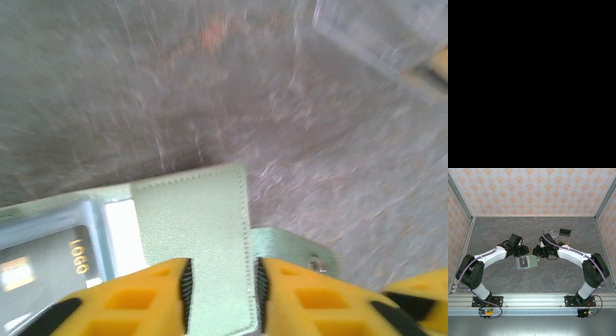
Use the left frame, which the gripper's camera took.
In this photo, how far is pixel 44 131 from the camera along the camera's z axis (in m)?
0.110

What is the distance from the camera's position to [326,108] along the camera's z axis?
19.8 centimetres

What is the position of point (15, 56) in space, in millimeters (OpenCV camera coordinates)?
(-76, -42, 102)

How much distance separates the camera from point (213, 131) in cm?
15.2

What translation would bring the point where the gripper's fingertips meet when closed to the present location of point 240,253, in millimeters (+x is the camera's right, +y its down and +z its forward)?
(11, 17, 73)

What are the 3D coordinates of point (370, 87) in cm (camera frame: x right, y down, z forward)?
(12.2, -6.6, 22.3)

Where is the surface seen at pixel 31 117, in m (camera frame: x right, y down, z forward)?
(-0.074, -0.020, 0.107)

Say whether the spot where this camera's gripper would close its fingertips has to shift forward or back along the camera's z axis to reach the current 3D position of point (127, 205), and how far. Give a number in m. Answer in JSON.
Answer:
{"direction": "forward", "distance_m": 0.031}

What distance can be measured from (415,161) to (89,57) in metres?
0.315

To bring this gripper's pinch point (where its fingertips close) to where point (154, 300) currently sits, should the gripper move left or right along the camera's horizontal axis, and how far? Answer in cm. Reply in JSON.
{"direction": "left", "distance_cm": 1.7}

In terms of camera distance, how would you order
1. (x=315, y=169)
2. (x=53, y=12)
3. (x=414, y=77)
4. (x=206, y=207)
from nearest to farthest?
(x=53, y=12), (x=206, y=207), (x=315, y=169), (x=414, y=77)

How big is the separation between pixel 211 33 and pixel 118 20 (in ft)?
0.154

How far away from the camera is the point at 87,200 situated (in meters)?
0.113

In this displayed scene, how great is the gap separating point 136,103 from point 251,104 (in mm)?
68

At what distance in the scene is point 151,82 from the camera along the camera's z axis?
130mm

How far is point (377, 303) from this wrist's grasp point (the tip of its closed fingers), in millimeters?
47

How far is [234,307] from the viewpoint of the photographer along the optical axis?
17.5cm

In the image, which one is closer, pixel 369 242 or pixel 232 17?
pixel 232 17

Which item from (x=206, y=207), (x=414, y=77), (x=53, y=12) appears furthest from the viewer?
(x=414, y=77)

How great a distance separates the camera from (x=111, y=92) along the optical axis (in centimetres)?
12.1

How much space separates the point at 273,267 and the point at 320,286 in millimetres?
15

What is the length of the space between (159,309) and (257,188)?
0.123m

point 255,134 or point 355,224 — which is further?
point 355,224

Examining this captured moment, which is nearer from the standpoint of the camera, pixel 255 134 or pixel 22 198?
pixel 22 198

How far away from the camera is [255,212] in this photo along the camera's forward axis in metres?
0.178

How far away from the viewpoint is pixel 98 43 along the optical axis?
115mm

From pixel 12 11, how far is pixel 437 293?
0.583 ft
